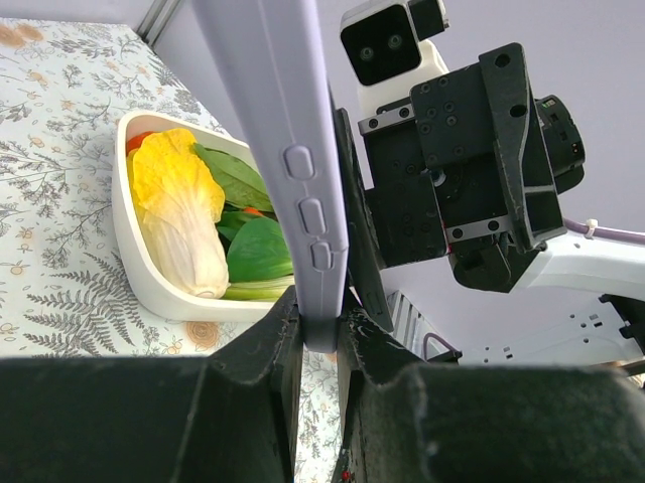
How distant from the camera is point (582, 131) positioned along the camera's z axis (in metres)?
0.64

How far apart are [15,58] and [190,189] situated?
29.7 cm

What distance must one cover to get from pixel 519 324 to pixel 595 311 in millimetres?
419

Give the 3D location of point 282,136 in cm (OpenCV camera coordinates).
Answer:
(-0.7, -1.8, 6.5)

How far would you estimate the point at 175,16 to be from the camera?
0.74 m

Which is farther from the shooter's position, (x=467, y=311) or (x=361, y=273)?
(x=467, y=311)

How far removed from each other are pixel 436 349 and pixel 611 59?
604mm

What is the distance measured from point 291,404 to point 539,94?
0.70 m

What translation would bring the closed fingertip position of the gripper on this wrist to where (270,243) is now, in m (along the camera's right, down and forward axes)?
(-0.065, -0.022, 0.345)

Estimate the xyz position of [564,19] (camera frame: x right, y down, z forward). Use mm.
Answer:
(365, -342, 588)

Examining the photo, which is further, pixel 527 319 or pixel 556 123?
pixel 527 319

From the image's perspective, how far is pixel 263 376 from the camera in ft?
0.22

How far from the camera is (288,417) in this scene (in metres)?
0.10

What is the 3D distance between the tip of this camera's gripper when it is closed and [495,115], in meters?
0.13

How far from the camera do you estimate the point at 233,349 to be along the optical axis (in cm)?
8.6

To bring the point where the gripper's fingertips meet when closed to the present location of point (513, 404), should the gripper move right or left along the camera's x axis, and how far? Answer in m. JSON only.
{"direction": "right", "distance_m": 0.017}

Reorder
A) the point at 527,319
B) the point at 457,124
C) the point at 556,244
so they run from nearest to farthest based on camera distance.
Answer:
the point at 457,124, the point at 556,244, the point at 527,319

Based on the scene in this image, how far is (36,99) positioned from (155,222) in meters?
0.24

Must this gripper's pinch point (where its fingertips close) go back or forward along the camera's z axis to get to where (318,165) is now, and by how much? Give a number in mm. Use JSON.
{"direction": "back", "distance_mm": 78}

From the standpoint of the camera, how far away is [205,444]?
4.0 centimetres

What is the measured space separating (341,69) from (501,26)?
0.27 m

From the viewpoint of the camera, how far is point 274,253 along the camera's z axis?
499 mm

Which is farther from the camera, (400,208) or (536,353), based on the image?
(536,353)

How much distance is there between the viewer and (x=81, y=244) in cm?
41.0

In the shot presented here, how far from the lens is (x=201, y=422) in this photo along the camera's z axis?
0.04 metres

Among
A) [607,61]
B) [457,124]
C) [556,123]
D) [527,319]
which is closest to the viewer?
[457,124]

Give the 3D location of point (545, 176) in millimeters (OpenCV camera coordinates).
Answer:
(113, -35, 198)
